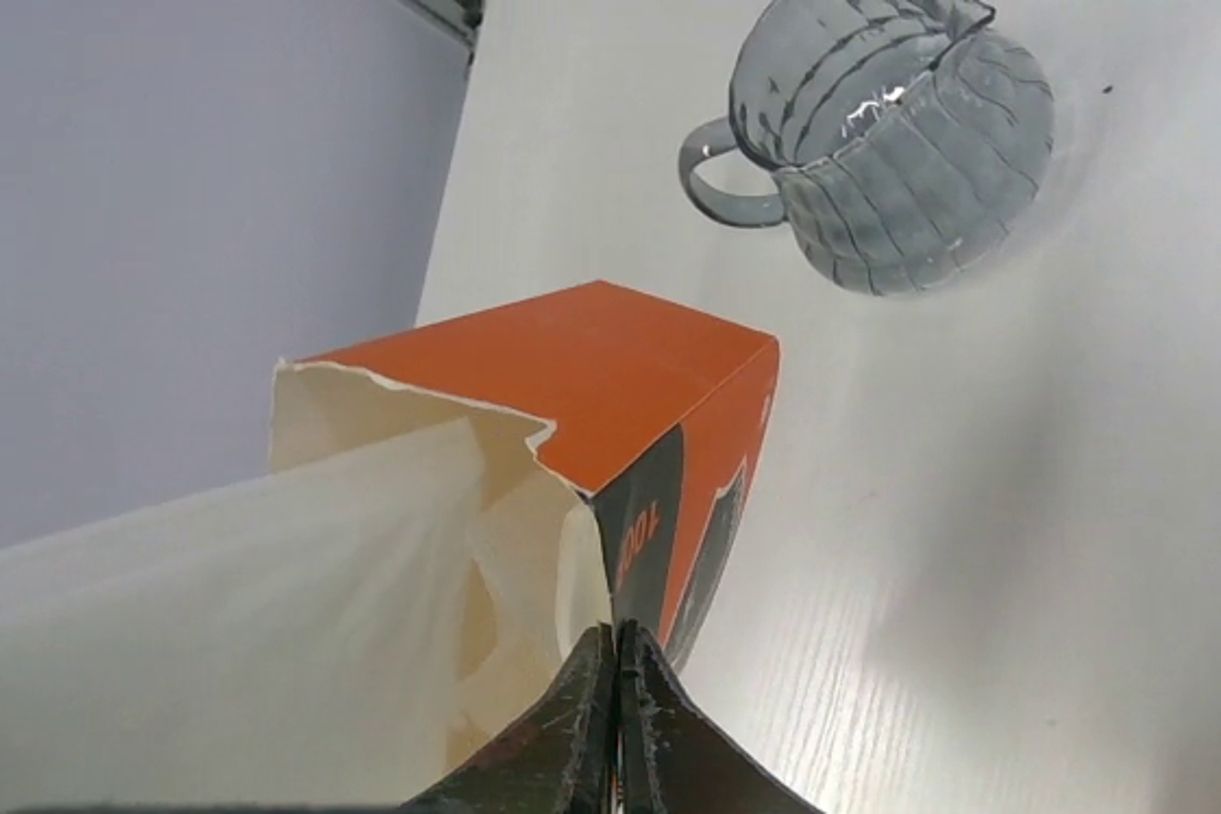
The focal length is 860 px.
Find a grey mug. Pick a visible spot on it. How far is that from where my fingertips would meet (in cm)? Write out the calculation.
Where the fingertips would meet: pixel (620, 645), depth ≈ 14.9 cm
Grey mug: pixel (895, 118), depth ≈ 27.5 cm
Forward = object depth - fingertip depth = 27.5 - 14.9 = 12.6 cm
Right of the fingertips ≈ 8.6 cm
Down from the fingertips ≈ -15.4 cm
Distance = √(forward² + right² + down²) = √(12.6² + 8.6² + (-15.4)²) = 21.7 cm
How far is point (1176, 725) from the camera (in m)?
0.28
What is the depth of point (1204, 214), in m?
0.29
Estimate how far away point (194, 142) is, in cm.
53.4
